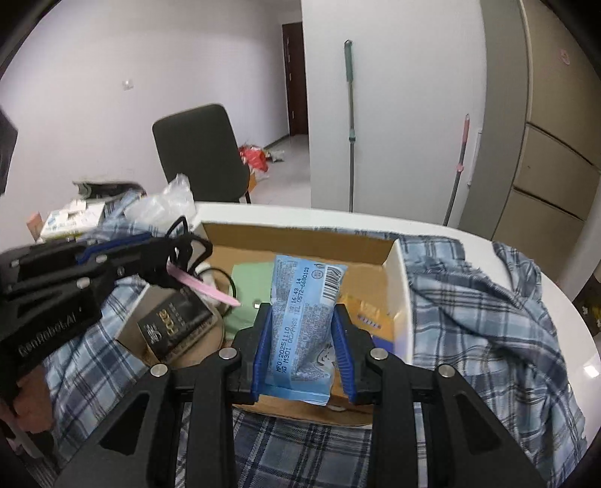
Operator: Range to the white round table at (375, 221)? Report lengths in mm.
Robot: Depth: 337 millimeters.
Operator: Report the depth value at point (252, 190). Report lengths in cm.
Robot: Approximately 217.8 centimeters.
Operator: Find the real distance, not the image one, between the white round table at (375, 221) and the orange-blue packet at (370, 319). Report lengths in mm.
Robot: 201 millimeters
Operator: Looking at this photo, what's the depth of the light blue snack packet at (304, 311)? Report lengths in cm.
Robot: It's about 10.3 centimeters away.
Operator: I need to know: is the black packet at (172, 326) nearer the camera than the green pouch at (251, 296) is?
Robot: Yes.
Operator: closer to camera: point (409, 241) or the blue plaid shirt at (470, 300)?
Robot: The blue plaid shirt at (470, 300).
